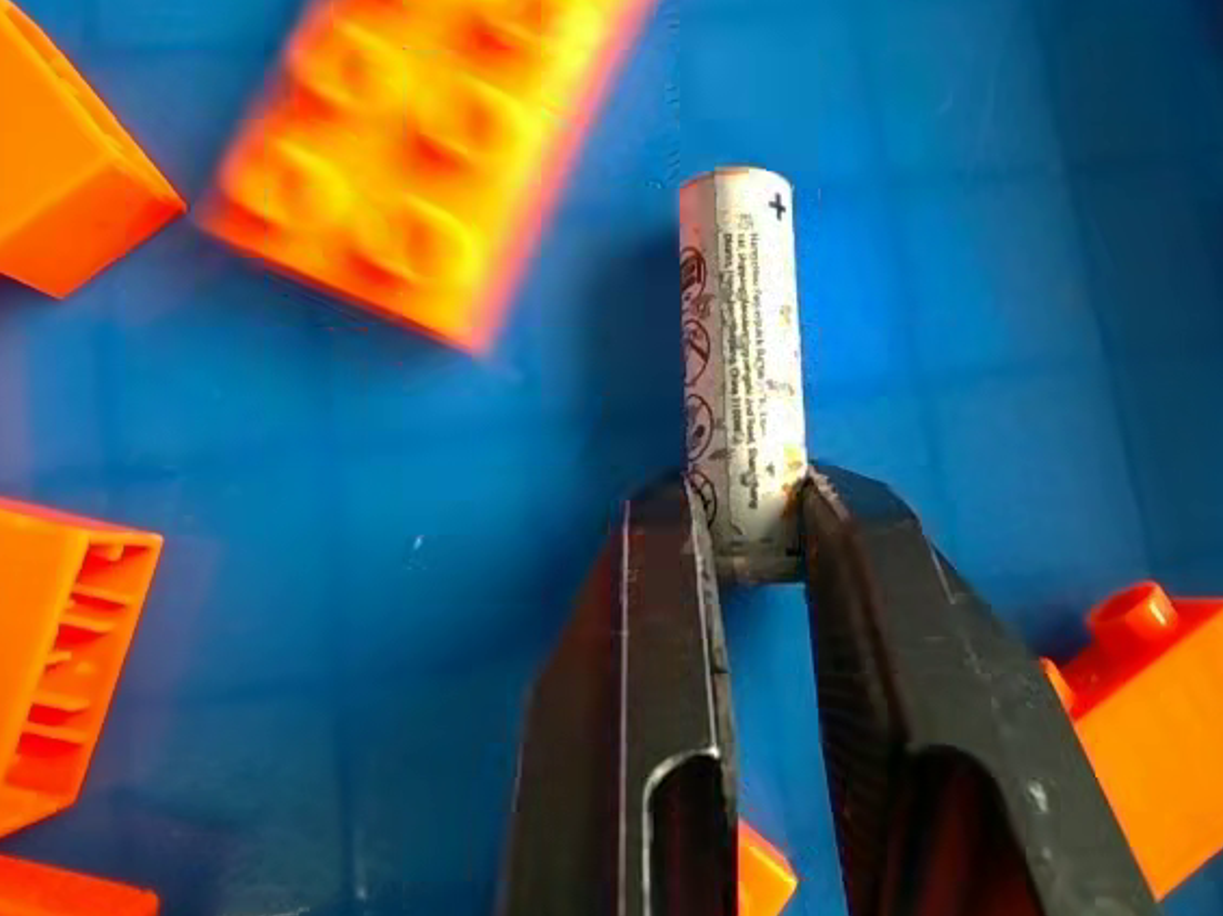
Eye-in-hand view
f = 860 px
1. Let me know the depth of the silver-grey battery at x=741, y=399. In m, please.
0.094 m
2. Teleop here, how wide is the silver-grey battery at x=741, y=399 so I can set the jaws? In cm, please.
1.3 cm
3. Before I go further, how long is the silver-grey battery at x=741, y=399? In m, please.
0.046 m
